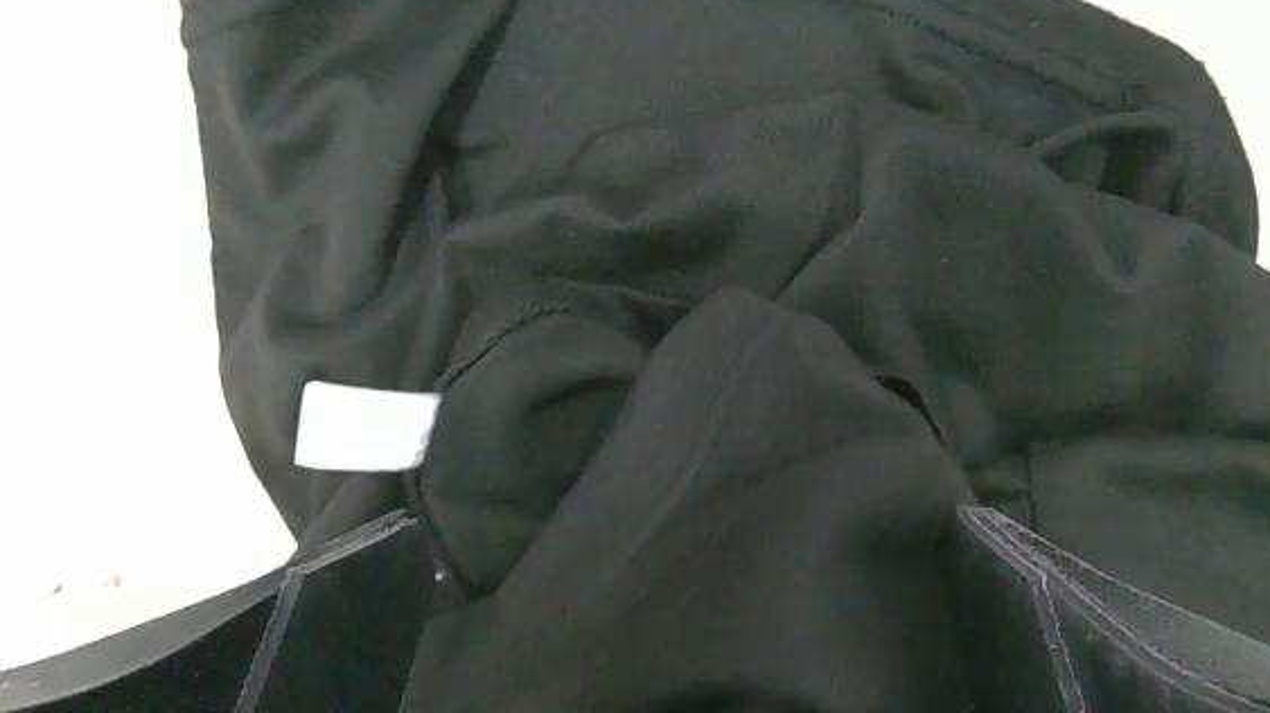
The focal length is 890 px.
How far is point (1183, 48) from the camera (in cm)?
20.6
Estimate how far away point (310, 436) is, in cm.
16.1
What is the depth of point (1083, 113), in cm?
20.9
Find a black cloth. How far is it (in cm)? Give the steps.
Position in the image: (639, 168)
Edge pixels: (268, 484), (1267, 273)
Apparent size = √((1267 − 268)² + (484 − 273)²) = 1021 px
True size ≈ 24.2 cm
Depth = focal length × true size / apparent size = 890 × 24.2 / 1021 = 21.1 cm
